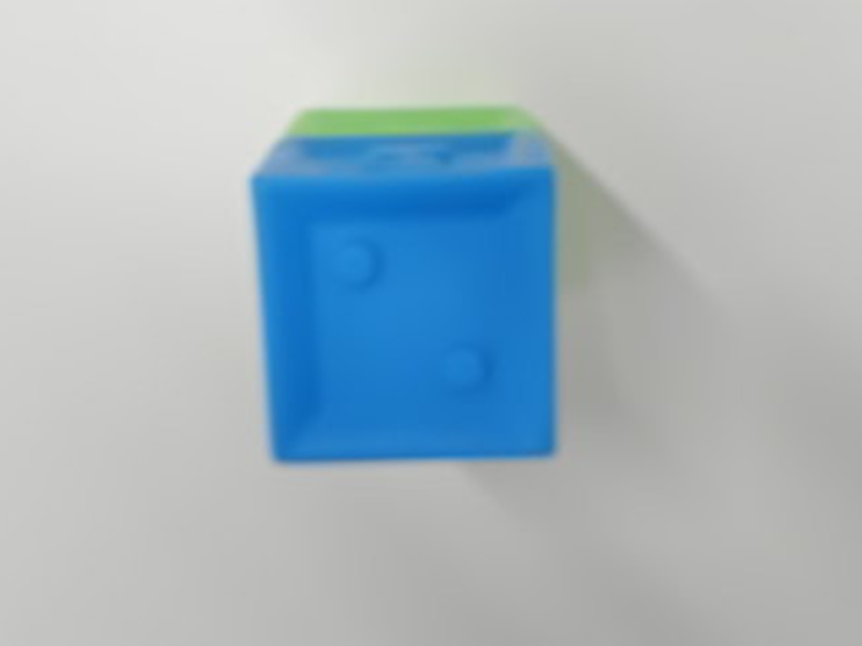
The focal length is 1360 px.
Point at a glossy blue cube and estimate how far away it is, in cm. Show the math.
Pixel: (403, 220)
Endpoints: (264, 288), (553, 283)
Size in pixels = √((553 − 264)² + (288 − 283)²) = 289 px
True size ≈ 5.1 cm
Depth = focal length × true size / size in pixels = 1360 × 5.1 / 289 = 24.0 cm
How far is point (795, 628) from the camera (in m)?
0.378
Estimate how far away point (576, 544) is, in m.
0.370
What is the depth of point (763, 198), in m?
0.345
